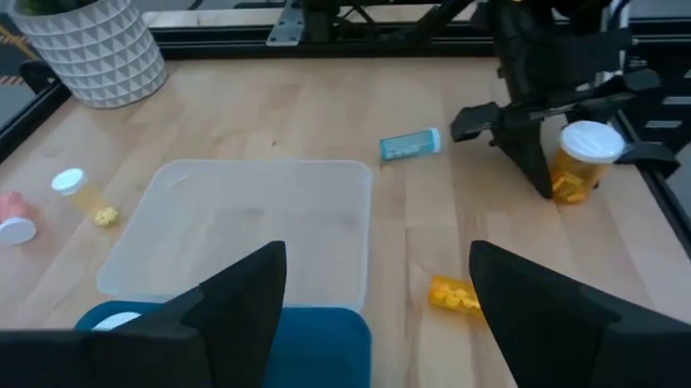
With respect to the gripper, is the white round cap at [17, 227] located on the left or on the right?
left
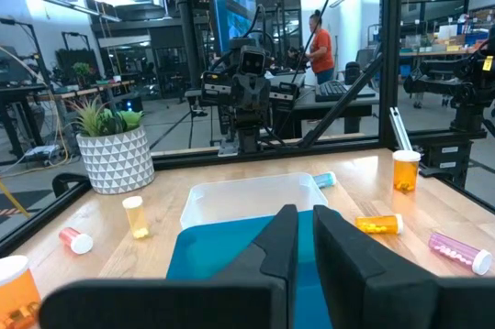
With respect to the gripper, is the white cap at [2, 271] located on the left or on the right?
left
